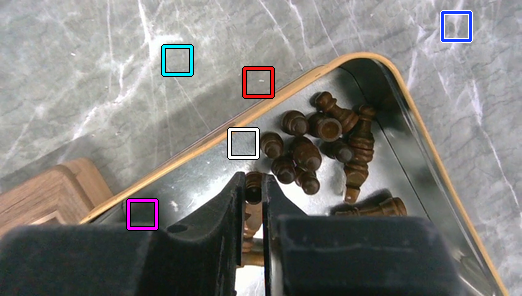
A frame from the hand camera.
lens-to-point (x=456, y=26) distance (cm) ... 17.5
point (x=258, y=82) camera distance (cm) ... 17.6
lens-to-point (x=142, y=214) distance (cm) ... 18.5
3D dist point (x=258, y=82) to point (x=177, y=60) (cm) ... 5.4
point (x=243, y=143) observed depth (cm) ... 18.0
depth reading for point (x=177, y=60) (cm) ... 17.2
